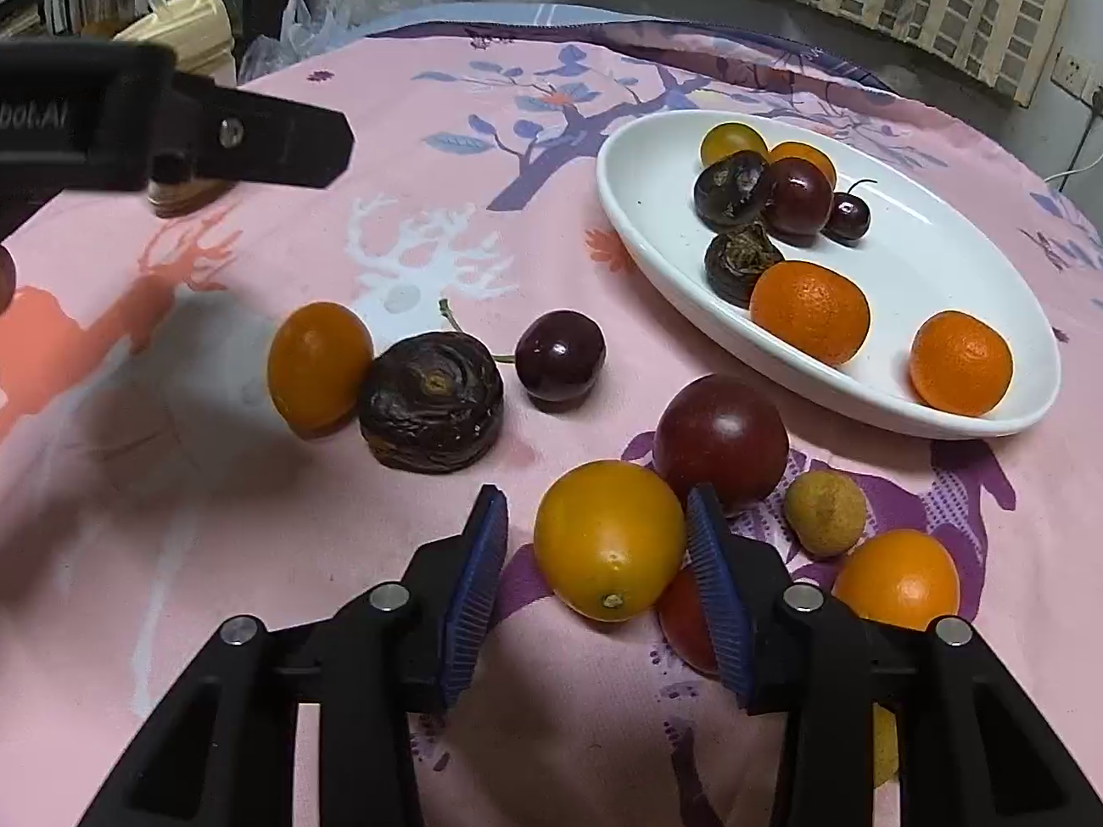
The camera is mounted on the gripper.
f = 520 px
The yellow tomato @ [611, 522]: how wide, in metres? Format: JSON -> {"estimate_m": 0.04}
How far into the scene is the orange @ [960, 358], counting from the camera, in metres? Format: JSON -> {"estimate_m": 0.16}
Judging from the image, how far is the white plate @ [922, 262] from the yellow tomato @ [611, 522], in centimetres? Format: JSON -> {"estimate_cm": 27}
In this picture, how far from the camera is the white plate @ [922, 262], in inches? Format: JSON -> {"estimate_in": 10}
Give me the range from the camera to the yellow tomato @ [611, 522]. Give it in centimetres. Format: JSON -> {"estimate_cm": 11}
